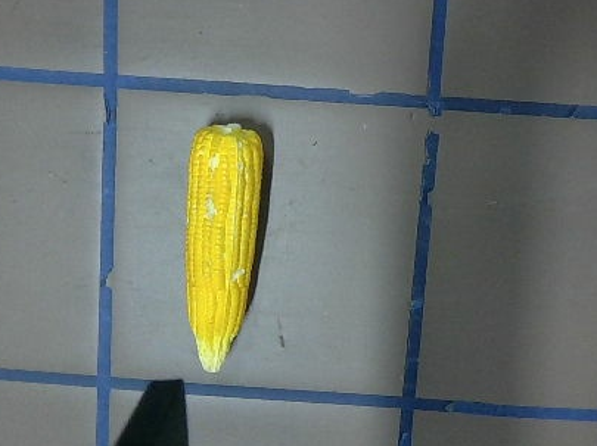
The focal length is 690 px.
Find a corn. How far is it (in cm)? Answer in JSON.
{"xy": [224, 167], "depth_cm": 45.1}
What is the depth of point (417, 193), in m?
0.502
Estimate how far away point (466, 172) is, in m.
0.499
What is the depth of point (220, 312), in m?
0.474
